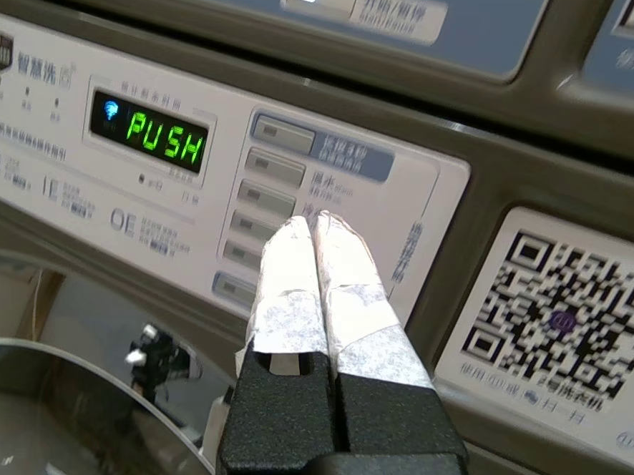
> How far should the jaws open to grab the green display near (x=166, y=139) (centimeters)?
The green display near (x=166, y=139): about 2.2 cm.
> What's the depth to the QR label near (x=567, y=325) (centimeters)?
19.2 cm or so.
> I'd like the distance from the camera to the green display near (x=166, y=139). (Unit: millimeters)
Approximately 232 mm.
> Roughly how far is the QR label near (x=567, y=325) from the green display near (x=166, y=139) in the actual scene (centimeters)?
Straight line: 20.1 cm.
